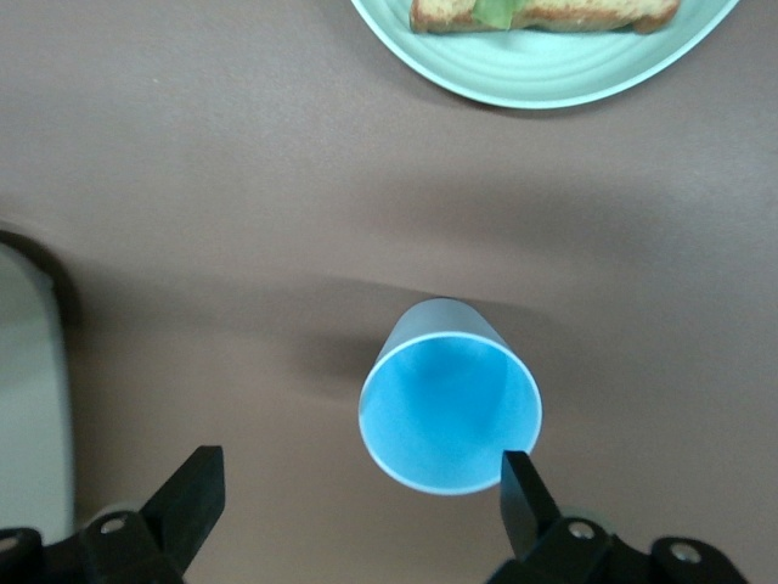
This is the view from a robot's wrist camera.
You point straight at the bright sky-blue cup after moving 0.03m to the right and 0.00m up.
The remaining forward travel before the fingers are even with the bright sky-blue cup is 0.12m.
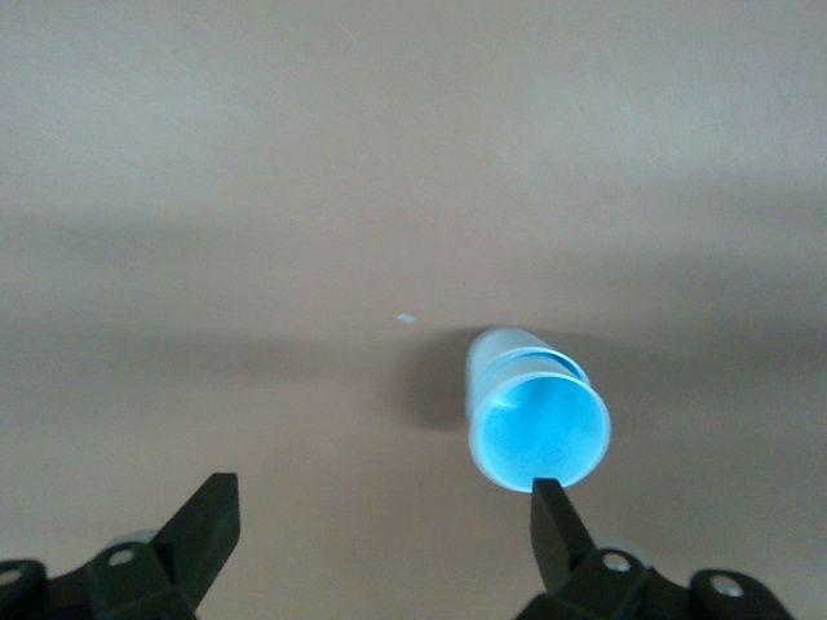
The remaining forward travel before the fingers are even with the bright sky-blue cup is 0.14m.
